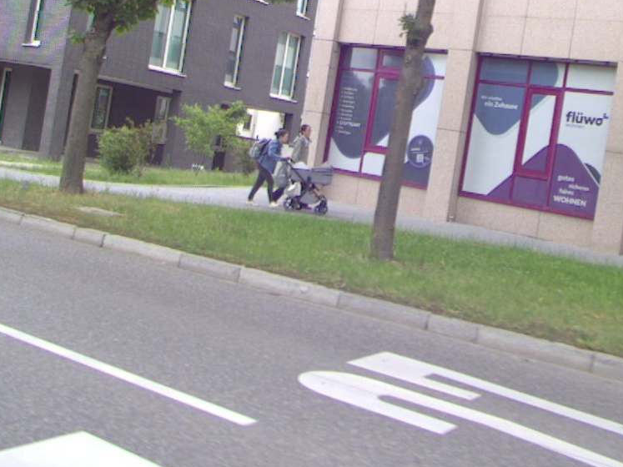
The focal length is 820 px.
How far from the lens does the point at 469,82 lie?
1731cm

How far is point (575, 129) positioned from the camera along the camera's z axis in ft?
53.1

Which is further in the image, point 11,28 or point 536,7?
point 11,28

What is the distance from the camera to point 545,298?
28.7ft

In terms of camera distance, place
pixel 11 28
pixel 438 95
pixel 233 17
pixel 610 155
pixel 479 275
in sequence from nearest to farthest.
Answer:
pixel 479 275 < pixel 610 155 < pixel 438 95 < pixel 11 28 < pixel 233 17

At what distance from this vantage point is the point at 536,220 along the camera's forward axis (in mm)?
16683

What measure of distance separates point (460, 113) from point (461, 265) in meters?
7.77

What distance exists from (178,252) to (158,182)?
1026 centimetres

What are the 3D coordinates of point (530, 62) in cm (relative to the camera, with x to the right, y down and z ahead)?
(459, -343, 1675)

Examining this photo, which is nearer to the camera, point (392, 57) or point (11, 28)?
point (392, 57)

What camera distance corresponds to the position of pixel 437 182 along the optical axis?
17.7 metres

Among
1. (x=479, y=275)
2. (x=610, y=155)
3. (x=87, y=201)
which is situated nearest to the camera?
(x=479, y=275)

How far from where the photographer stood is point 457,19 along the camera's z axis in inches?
682

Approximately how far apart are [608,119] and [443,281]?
28.4 feet

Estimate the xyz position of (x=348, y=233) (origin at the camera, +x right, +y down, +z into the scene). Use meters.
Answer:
(0.55, 0.00, 12.04)

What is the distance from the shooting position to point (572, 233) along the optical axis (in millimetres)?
16243

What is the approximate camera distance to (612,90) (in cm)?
1572

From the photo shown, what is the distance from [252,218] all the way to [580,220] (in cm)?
731

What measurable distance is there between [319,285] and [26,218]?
4434 mm

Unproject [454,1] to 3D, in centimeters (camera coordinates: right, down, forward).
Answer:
(316, -491, 1756)

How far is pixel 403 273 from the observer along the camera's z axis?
9.10m

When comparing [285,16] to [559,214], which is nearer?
[559,214]

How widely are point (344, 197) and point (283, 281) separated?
1142 cm
